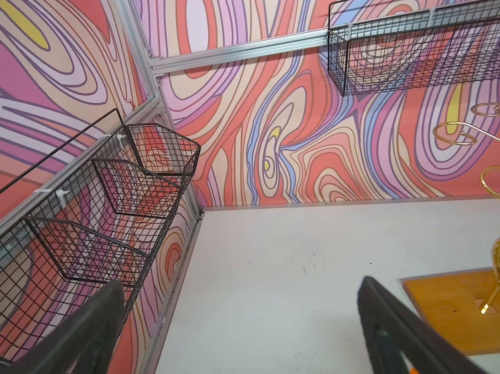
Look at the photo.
The side-to-side move that centers the gripper on the rack at (50, 254) is 24.9 cm left.
To be level with the rack at (50, 254), the gripper must still advance 16.7 cm.
